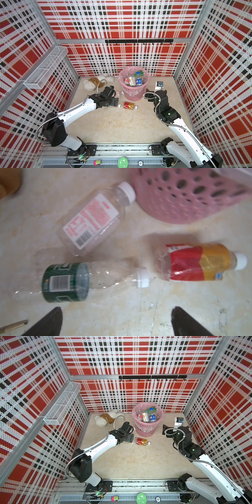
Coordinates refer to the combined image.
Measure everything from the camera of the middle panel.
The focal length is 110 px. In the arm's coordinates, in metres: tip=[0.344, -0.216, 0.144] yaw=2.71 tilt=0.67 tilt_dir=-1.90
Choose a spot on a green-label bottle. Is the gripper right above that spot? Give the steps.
Green-label bottle: at (73, 282)
Where the gripper would land: (121, 290)
Gap right in the picture ≈ -0.069 m
Gap up in the picture ≈ 0.018 m
Picture right, in the arm's axes = (cos(yaw), sin(yaw)) = (cos(2.71), sin(2.71)) = (-0.908, 0.418)
Picture up, in the arm's axes = (-sin(yaw), cos(yaw)) = (-0.418, -0.908)
Move = gap right * picture right + gap up * picture up = -0.069 * (-0.908, 0.418) + 0.018 * (-0.418, -0.908) = (0.055, -0.045) m
Target = tip + move = (0.344, -0.216) + (0.055, -0.045) = (0.399, -0.261) m
Distance to move = sqrt(0.055^2 + (-0.045)^2) = 0.071 m
Lined up (within 0.02 m)? 0.071 >= 0.02, so no
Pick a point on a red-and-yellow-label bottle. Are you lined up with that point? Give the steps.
Red-and-yellow-label bottle: at (198, 263)
Where the gripper would land: (121, 290)
Gap right in the picture ≈ 0.114 m
Gap up in the picture ≈ 0.044 m
Picture right, in the arm's axes = (cos(yaw), sin(yaw)) = (cos(2.71), sin(2.71)) = (-0.908, 0.418)
Picture up, in the arm's axes = (-sin(yaw), cos(yaw)) = (-0.418, -0.908)
Move = gap right * picture right + gap up * picture up = 0.114 * (-0.908, 0.418) + 0.044 * (-0.418, -0.908) = (-0.122, 0.008) m
Target = tip + move = (0.344, -0.216) + (-0.122, 0.008) = (0.222, -0.208) m
Distance to move = sqrt((-0.122)^2 + 0.008^2) = 0.122 m
Lined up (within 0.02 m)? 0.122 >= 0.02, so no
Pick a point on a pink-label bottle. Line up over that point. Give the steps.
Pink-label bottle: at (93, 222)
Where the gripper would land: (121, 290)
Gap right in the picture ≈ -0.046 m
Gap up in the picture ≈ 0.111 m
Picture right, in the arm's axes = (cos(yaw), sin(yaw)) = (cos(2.71), sin(2.71)) = (-0.908, 0.418)
Picture up, in the arm's axes = (-sin(yaw), cos(yaw)) = (-0.418, -0.908)
Move = gap right * picture right + gap up * picture up = -0.046 * (-0.908, 0.418) + 0.111 * (-0.418, -0.908) = (-0.005, -0.120) m
Target = tip + move = (0.344, -0.216) + (-0.005, -0.120) = (0.339, -0.336) m
Distance to move = sqrt((-0.005)^2 + (-0.120)^2) = 0.120 m
Lined up before moving (within 0.02 m)? 0.120 >= 0.02, so no
